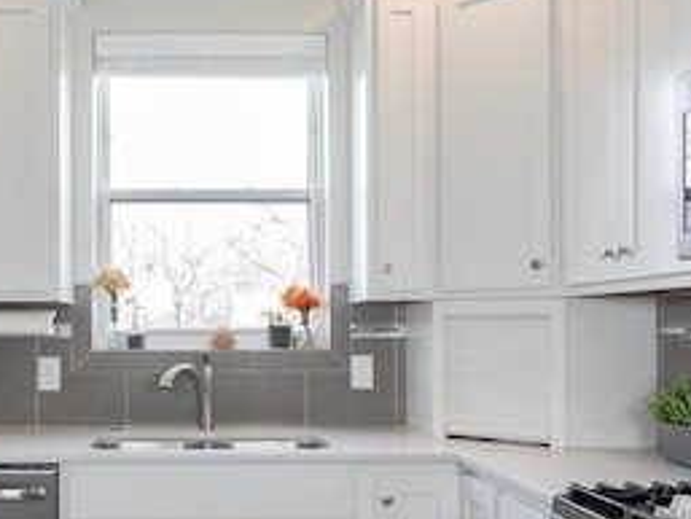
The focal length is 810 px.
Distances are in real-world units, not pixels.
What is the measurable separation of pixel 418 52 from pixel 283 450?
4.58 feet

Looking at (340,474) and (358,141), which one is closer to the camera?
(340,474)

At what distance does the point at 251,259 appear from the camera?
126 inches

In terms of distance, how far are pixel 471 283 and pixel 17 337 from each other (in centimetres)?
164

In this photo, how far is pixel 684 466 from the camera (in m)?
2.28

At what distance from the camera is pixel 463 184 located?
9.00ft

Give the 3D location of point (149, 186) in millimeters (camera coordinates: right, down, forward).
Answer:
(-789, -286, 3156)

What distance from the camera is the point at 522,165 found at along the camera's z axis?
2673 mm

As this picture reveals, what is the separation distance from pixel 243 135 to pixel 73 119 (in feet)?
2.20

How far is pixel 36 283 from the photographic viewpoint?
102 inches

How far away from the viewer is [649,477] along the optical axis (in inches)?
84.2

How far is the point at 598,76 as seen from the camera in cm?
242

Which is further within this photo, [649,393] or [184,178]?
[184,178]

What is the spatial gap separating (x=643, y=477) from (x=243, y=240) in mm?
1690

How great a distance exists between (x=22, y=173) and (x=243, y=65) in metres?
1.02

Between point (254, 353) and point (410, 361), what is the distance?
1.93 feet

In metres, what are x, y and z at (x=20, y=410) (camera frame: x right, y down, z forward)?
(-1.22, 0.57, 2.85)

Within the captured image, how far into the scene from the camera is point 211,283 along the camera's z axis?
3.16m

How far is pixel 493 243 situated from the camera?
2691 millimetres

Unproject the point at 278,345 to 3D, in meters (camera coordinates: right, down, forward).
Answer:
(-0.27, 0.33, 3.06)
